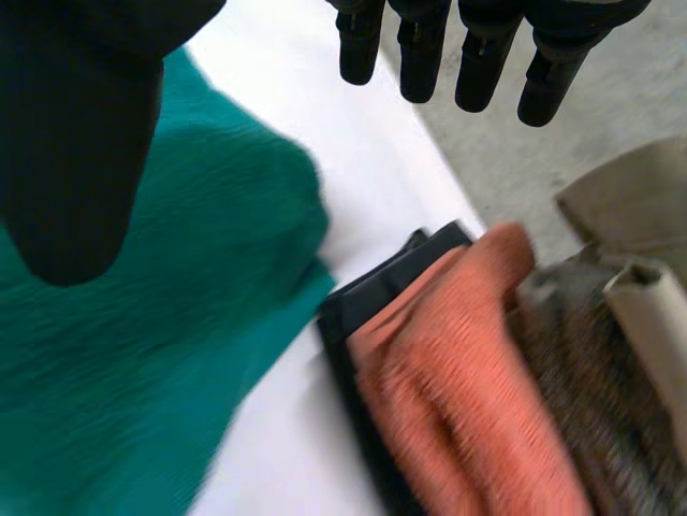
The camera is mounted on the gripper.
Prompt: Where in the image do you see an orange cloth, and how far from the camera (in cm)? Answer in JSON.
Response: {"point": [451, 376], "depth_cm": 14.0}

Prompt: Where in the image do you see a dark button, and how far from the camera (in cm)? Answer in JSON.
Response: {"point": null, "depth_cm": null}

